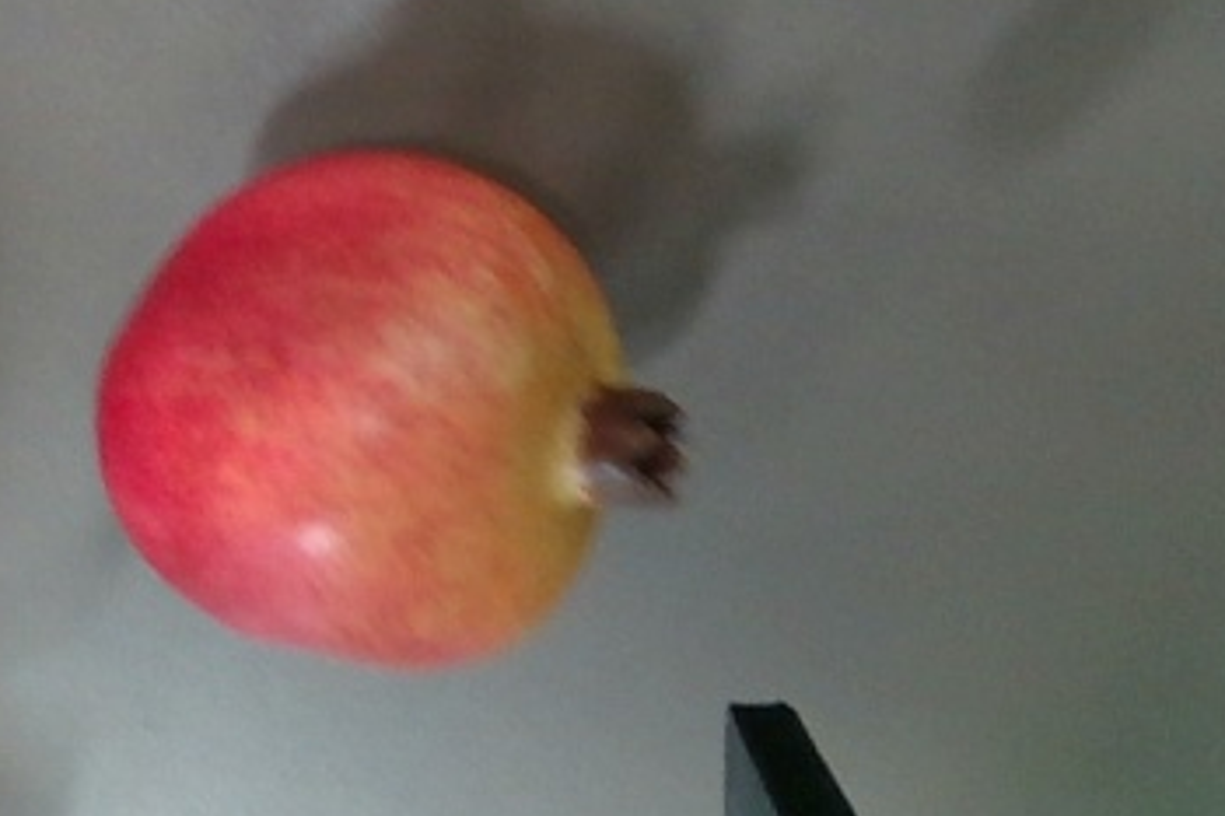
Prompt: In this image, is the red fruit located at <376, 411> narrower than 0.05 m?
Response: No.

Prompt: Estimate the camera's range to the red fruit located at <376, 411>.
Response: About 0.170 m.

